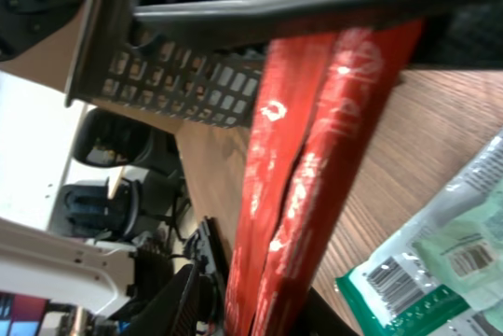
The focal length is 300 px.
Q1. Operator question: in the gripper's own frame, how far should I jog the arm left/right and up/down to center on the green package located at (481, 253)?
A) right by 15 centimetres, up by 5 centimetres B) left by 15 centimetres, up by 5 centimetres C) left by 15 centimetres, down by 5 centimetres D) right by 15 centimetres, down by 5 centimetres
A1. D

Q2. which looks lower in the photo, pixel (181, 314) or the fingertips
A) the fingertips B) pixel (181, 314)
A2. B

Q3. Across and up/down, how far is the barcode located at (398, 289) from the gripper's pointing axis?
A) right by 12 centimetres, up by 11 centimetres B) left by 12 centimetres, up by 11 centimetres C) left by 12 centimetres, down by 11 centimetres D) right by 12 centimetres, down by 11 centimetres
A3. D

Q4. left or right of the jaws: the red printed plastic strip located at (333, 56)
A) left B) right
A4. B

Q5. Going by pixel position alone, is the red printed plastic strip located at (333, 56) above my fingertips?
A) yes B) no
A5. A

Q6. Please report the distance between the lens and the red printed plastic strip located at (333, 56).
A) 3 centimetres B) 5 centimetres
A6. B

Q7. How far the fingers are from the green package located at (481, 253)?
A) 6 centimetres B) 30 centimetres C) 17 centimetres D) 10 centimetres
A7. C

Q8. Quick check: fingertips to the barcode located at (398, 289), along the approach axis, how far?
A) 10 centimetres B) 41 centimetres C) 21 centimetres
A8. A

